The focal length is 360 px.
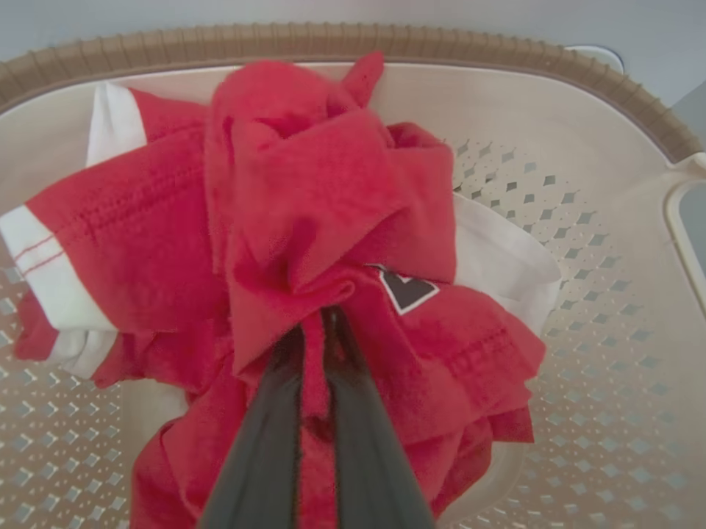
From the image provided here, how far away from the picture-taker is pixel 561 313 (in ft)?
0.70

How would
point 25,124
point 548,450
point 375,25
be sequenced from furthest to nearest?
point 548,450, point 375,25, point 25,124

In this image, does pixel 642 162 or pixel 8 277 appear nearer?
pixel 8 277

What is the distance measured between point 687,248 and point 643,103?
0.07 meters

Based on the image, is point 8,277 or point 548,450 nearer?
point 8,277

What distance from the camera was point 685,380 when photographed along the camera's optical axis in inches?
6.23

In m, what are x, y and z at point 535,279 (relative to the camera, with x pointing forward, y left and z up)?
(0.207, -0.101, -0.009)

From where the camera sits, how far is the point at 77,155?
12.7 cm

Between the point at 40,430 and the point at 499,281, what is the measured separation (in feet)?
0.73

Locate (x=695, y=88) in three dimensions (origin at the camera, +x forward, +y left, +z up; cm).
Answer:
(20.1, -18.4, 9.5)

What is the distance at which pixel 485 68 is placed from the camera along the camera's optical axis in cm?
16.3

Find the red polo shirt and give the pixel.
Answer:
(140, 242)

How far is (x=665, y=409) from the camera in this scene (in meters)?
0.16

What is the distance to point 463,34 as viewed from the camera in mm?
150

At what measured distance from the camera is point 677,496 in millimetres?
143

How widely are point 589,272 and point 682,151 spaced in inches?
2.68

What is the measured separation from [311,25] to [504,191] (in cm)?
13.5

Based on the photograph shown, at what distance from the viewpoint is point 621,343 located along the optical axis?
184mm
